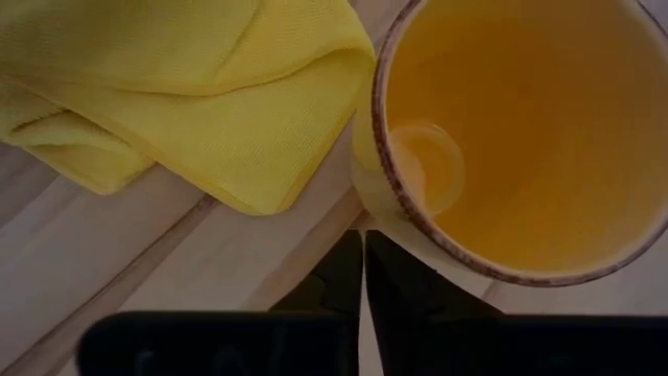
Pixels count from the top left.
Query: To centre the mug at 511,130 by trimming the frame, which side should I trim, left or right?
Result: Left
Query: On a centred gripper, which side is a bumper pad against the mug at 511,130 least needed, right or left?
Result: Left
Query: Imagine arms parked at each side of the frame. Which arm, right or left, would need to stretch more to reach the yellow cloth at 210,85?
Result: Right
